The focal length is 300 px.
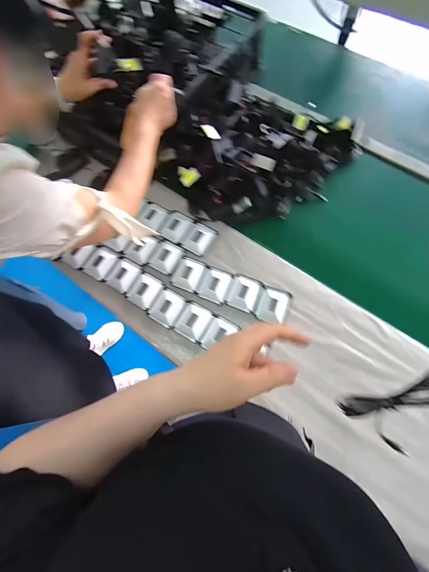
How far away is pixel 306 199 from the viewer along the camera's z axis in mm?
764

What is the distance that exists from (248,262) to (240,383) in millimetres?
465

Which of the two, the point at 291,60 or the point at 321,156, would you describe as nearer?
the point at 321,156

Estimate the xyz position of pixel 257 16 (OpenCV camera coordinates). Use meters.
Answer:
(0.121, -0.759, 0.837)

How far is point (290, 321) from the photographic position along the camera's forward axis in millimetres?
663

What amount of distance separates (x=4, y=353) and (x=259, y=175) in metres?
0.712

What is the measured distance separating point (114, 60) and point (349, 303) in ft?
2.465

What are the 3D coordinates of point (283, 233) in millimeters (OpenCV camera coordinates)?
(182, -138, 780)

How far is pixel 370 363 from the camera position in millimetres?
610

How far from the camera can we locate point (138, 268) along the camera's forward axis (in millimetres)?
713

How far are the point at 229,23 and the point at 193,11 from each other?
0.509 feet

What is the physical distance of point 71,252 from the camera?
28.91 inches

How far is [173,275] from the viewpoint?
707 millimetres

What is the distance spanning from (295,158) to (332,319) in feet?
1.340

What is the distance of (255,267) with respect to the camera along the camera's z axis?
68.4cm

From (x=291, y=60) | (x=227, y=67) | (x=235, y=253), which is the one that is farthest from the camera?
(x=291, y=60)

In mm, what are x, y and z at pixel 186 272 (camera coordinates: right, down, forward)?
(-65, -31, 693)

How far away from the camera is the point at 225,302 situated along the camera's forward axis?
2.203 ft

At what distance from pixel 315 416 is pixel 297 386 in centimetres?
6.5

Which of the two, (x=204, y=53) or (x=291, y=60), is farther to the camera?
(x=291, y=60)

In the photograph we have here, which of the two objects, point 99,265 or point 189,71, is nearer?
point 99,265

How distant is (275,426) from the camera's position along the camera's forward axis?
474 mm

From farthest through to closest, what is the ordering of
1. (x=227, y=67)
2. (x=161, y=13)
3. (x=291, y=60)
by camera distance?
(x=291, y=60) > (x=161, y=13) > (x=227, y=67)
